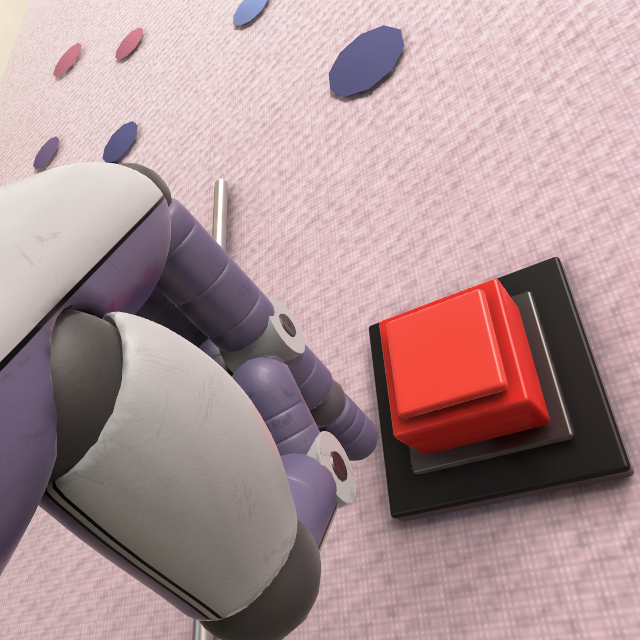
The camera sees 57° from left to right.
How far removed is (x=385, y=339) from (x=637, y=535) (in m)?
0.12

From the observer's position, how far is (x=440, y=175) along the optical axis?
1.119ft

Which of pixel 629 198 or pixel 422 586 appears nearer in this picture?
pixel 422 586

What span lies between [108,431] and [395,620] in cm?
21.5

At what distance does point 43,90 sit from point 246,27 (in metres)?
0.41

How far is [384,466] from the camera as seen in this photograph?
283mm

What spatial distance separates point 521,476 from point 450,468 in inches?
1.19

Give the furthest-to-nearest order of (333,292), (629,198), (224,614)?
(333,292)
(629,198)
(224,614)

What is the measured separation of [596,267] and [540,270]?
0.079 ft

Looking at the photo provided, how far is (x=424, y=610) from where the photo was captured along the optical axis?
0.24 m

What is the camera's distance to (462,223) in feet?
1.04

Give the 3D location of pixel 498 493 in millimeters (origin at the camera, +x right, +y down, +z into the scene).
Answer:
(72, 70, 238)

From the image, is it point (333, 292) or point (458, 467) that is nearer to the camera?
point (458, 467)

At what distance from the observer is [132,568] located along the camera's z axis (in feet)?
0.29

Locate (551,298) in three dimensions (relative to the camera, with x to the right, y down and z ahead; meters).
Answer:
(0.103, -0.010, 0.261)

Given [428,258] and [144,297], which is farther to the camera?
[428,258]

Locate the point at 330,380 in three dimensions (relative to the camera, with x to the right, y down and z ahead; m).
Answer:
(0.003, 0.017, 0.167)

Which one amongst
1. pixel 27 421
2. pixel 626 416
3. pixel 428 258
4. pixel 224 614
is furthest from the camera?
pixel 428 258

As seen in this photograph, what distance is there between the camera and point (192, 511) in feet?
0.28

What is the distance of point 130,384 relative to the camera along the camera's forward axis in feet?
0.26

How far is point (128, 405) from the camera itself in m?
0.08

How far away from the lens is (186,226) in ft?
0.45
